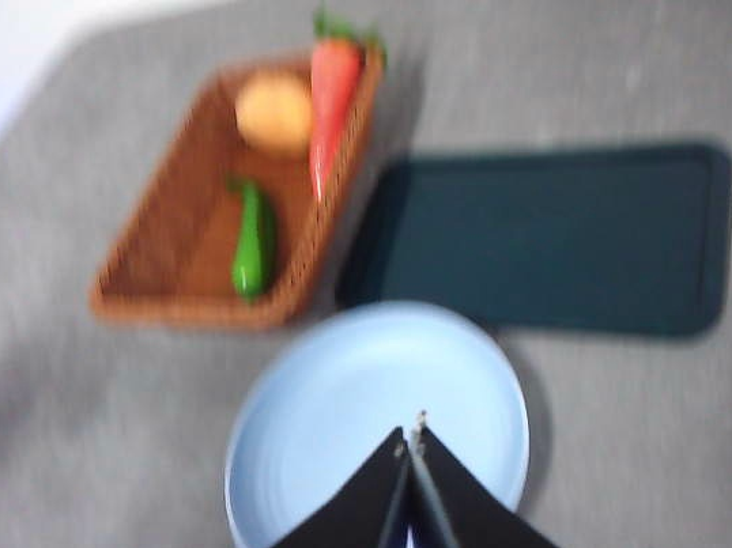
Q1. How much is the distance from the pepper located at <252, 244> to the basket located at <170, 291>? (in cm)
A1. Roughly 10.6 centimeters.

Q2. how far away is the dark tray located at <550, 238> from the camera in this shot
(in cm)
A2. I'd say 43.2 centimeters.

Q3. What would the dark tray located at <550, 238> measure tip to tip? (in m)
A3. I'd put the dark tray located at <550, 238> at 0.266 meters.

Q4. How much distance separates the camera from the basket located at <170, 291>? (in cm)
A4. About 53.1 centimeters from the camera.

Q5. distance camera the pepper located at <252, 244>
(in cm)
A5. Roughly 47.6 centimeters.

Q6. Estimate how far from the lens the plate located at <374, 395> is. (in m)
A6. That's 0.422 meters.

